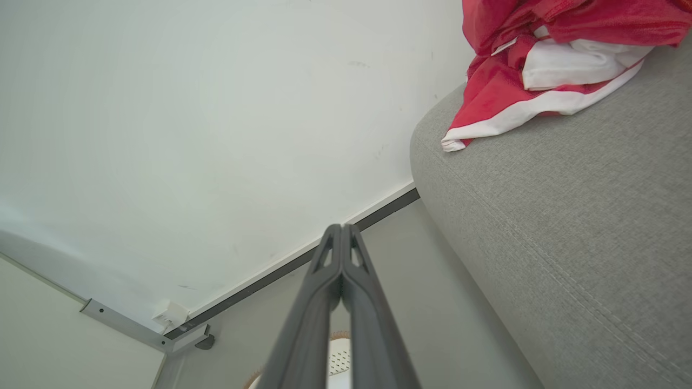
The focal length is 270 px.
* **more distant of the point at (374, 44) / the point at (515, 212):** point at (374, 44)
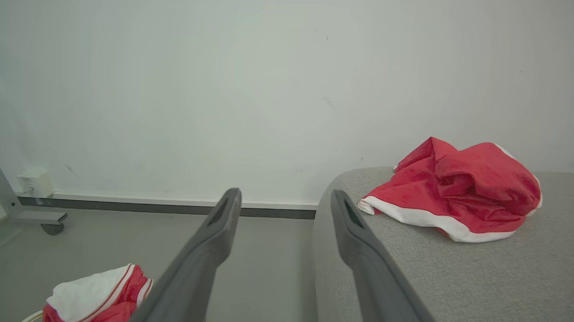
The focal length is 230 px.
* **more distant of the point at (490, 120) / the point at (90, 211):** point at (90, 211)
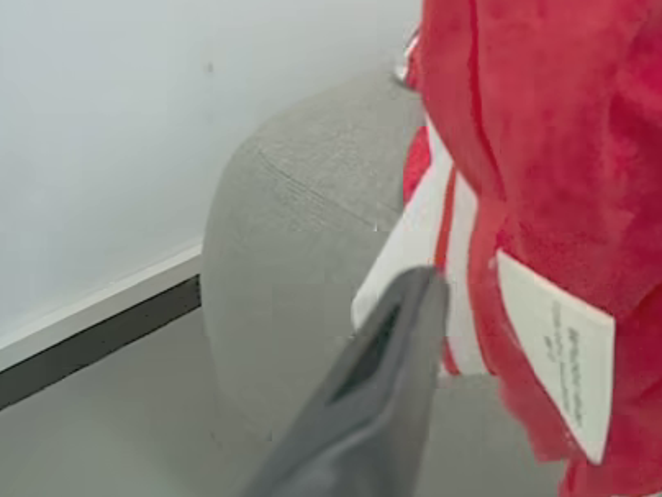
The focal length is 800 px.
* **more distant of the point at (397, 414) / the point at (348, 36):** point at (348, 36)
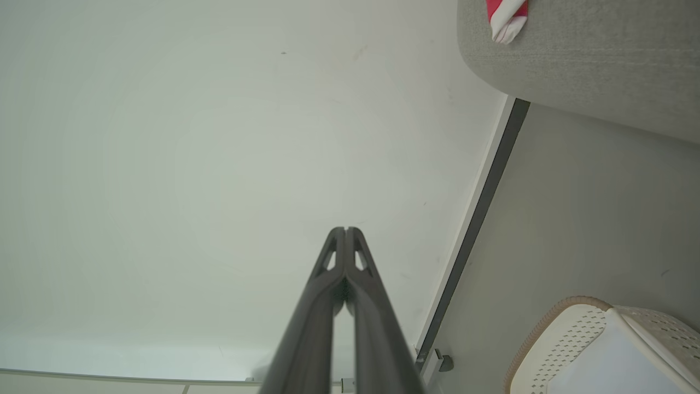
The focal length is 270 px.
* **more distant of the point at (556, 96) / the point at (322, 120):** point at (322, 120)
